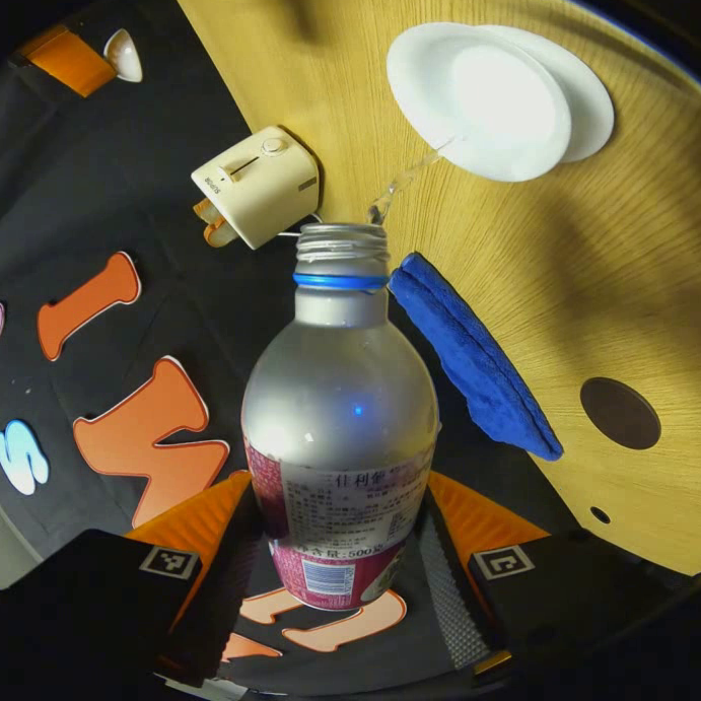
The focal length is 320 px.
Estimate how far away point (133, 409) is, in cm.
43.5
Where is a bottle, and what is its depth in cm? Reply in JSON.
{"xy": [339, 400], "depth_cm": 7.7}
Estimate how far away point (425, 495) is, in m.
0.107
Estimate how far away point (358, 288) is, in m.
0.083
